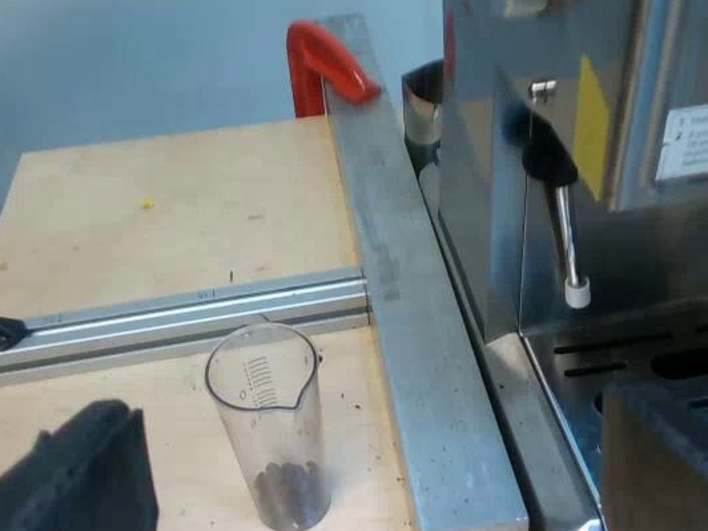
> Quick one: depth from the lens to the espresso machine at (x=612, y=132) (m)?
0.245 m.
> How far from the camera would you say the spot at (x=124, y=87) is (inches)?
47.7 in.
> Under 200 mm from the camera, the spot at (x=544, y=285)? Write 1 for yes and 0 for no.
0
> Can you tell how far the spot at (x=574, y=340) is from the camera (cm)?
43.4 cm.
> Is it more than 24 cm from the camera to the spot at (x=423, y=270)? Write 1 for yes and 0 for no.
1
